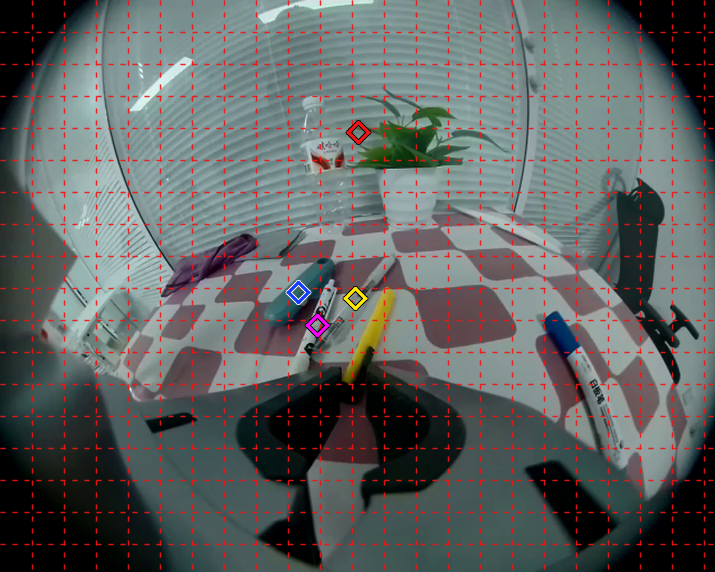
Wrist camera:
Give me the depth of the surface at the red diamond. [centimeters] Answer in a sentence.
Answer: The surface at the red diamond sits about 26.9 cm away.
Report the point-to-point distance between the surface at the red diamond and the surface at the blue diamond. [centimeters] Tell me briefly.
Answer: Straight line: 33.2 cm.
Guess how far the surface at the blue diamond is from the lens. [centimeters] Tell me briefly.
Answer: Maybe 16.2 cm.
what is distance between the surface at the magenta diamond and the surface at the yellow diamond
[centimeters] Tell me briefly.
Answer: Close to 4.4 cm.
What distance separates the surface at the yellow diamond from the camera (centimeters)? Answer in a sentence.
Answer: Its depth is about 16.1 cm.
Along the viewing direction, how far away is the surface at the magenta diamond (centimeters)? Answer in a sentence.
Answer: The depth is 14.0 cm.
